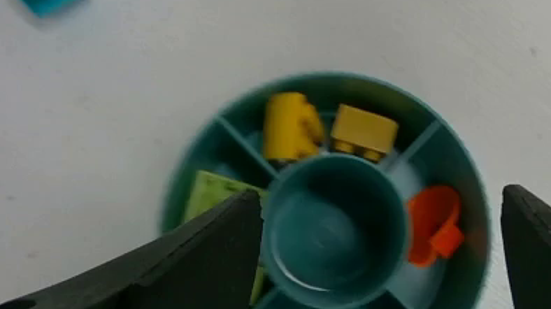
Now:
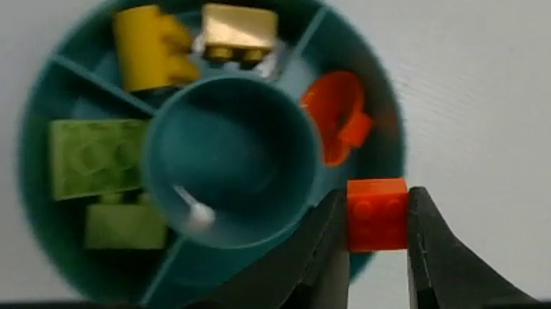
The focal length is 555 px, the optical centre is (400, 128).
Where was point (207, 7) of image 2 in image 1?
[342, 107]
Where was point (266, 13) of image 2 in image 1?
[388, 121]
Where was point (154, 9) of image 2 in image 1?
[302, 97]
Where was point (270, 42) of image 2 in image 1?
[386, 149]
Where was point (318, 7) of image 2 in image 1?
[432, 120]
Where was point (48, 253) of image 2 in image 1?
hidden
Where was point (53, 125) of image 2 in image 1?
[199, 174]
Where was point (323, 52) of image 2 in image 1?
[430, 166]
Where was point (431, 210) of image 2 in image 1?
on the gripper
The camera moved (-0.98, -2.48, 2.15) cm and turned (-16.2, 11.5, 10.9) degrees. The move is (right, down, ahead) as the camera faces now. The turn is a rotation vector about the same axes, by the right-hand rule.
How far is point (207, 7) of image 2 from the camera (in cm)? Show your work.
In image 1: (342, 107)
Lens distortion: small
Corrected for the turn = (342, 107) rotated by (16.2, -11.5, -10.9) degrees = (200, -36)
Shift in y = -36 − 7 = -43 px
Pixels from centre = -36 − 128 = -164 px
Depth = (focal length × move down − pixels from centre × move ahead) ÷ shift = (555 × (-2.48) − (-164) × 2.15) ÷ (-43) = (-1376.4 − (-352.6)) ÷ (-43) = -1023.8 ÷ (-43) = 23.8 cm
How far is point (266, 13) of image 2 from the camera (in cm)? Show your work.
In image 1: (388, 121)
Lens distortion: small
Corrected for the turn = (388, 121) rotated by (16.2, -11.5, -10.9) degrees = (254, -29)
Shift in y = -29 − 13 = -42 px
Pixels from centre = -29 − 128 = -157 px
Depth = (focal length × move down − pixels from centre × move ahead) ÷ shift = (555 × (-2.48) − (-157) × 2.15) ÷ (-42) = (-1376.4 − (-337.55)) ÷ (-42) = -1038.85 ÷ (-42) = 24.7 cm
